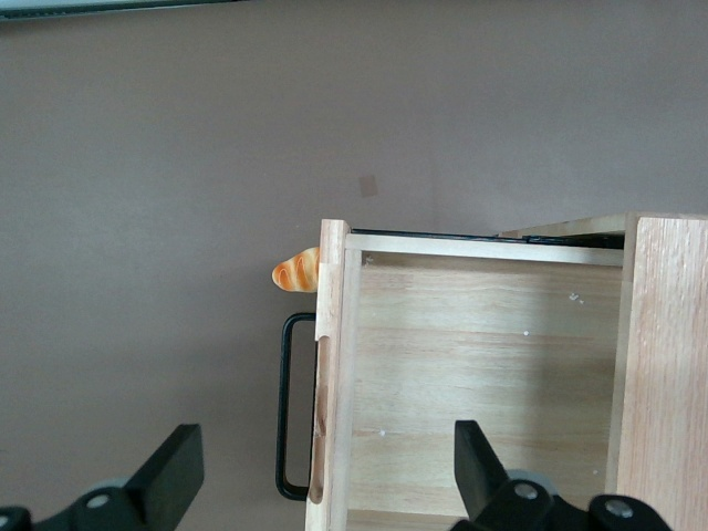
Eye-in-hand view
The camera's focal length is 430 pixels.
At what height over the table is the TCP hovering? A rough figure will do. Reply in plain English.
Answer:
The drop is 466 millimetres.
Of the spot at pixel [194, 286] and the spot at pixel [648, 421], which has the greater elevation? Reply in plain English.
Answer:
The spot at pixel [648, 421] is higher.
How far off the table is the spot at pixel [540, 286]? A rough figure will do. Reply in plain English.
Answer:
It's 209 millimetres up.
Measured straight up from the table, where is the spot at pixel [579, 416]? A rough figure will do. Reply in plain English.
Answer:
Its height is 210 millimetres.
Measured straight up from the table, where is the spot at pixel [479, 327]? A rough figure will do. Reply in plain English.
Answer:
Its height is 209 millimetres.
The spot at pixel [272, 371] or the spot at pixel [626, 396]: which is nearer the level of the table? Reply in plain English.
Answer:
The spot at pixel [272, 371] is lower.
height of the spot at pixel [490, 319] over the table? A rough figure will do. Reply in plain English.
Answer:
It's 209 millimetres up.
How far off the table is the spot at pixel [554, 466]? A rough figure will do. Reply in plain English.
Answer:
Its height is 211 millimetres.
